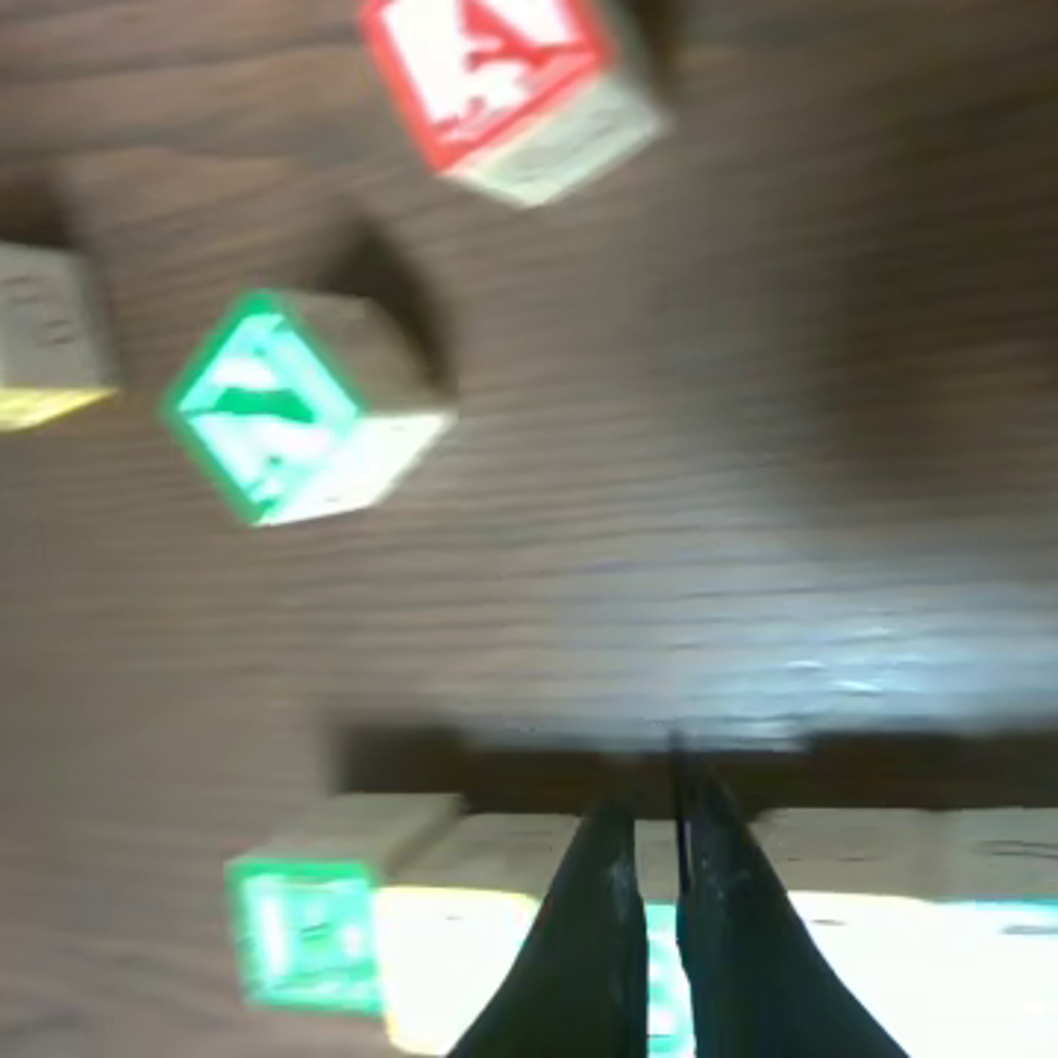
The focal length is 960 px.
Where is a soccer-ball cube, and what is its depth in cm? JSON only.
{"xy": [304, 409], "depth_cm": 15.3}
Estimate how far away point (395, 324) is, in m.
0.180
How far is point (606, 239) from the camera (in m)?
0.164
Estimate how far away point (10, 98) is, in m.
0.204
